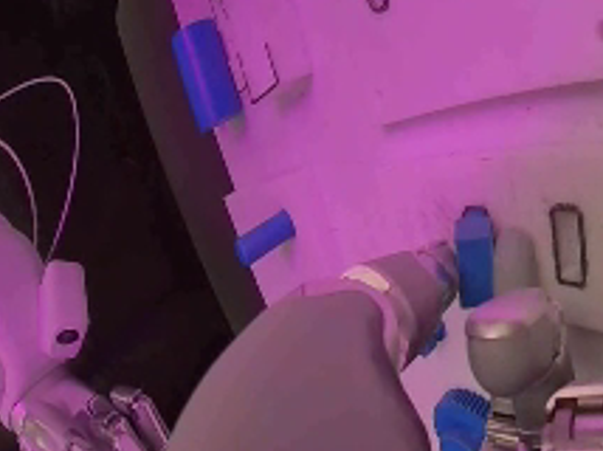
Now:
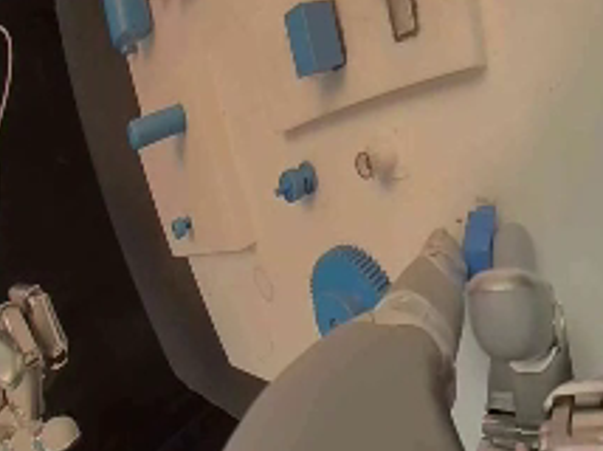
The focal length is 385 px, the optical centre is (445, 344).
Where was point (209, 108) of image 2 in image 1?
[320, 221]
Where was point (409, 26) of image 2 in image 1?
[576, 276]
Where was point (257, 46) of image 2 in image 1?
[383, 198]
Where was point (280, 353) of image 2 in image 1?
hidden
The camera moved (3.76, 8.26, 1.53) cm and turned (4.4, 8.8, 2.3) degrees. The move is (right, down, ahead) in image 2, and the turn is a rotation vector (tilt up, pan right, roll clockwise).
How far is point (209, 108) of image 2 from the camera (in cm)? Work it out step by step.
Same point in image 1: (320, 221)
Lens distortion: too large to triangulate
Depth by eye ≈ 20.1 cm
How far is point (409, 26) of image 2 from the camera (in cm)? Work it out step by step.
Same point in image 1: (576, 276)
Lens distortion: too large to triangulate
Depth by eye ≈ 12.1 cm
